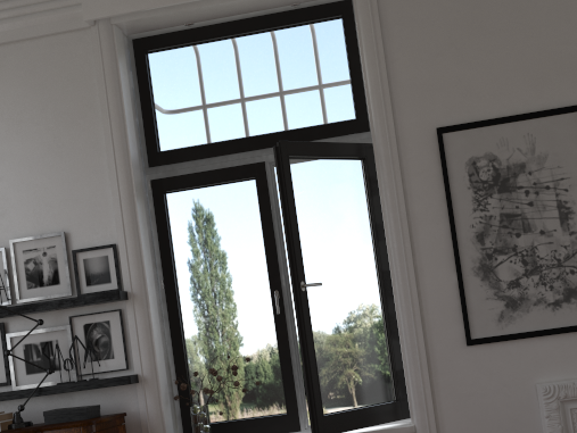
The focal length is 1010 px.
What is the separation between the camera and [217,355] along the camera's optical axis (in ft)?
21.4

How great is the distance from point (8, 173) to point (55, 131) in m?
0.41

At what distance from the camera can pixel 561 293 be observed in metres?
5.87

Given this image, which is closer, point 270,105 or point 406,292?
point 406,292

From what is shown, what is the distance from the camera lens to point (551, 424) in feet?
18.8

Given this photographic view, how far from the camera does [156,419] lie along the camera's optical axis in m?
6.23

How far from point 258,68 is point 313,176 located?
97cm

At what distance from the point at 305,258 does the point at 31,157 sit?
6.41ft

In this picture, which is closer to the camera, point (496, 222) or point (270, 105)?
point (496, 222)

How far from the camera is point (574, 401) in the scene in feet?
18.9

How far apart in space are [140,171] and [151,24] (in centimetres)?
95

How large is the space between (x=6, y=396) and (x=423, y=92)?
318 centimetres

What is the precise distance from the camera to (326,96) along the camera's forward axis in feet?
21.5

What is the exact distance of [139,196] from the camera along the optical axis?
6.49m

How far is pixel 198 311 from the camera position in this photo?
6.56 m

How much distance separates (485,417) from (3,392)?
297 centimetres

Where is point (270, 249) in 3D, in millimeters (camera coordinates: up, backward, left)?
(-214, -6491, 116)

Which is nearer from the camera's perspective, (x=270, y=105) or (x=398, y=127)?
(x=398, y=127)

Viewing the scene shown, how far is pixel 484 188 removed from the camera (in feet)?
19.7

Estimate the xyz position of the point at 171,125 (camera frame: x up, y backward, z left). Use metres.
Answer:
(0.59, -6.73, 0.77)

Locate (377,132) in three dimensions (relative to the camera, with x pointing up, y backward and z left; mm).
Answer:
(507, -6167, -539)
